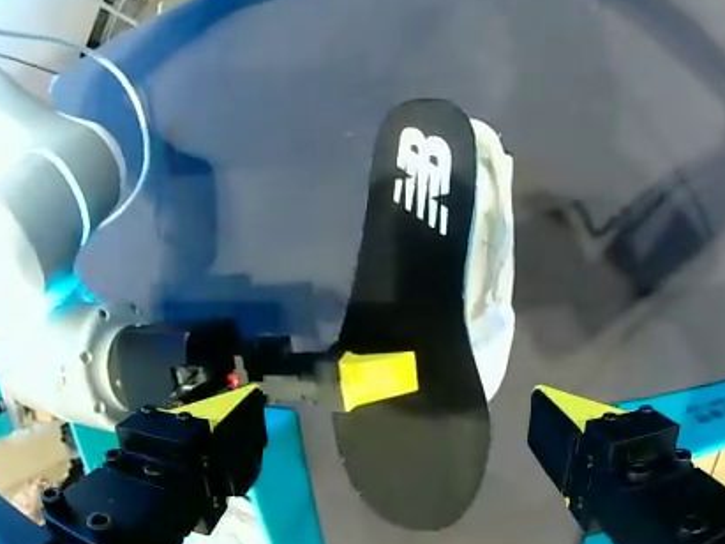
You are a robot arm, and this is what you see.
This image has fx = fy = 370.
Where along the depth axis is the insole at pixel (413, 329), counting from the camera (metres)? 0.186m.
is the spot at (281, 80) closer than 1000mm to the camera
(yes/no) Yes.
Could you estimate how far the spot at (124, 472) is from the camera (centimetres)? 5.9cm.
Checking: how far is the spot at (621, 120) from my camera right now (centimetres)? 33.2cm.
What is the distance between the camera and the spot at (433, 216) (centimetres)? 18.6cm.
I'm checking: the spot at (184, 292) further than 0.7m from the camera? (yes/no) No.
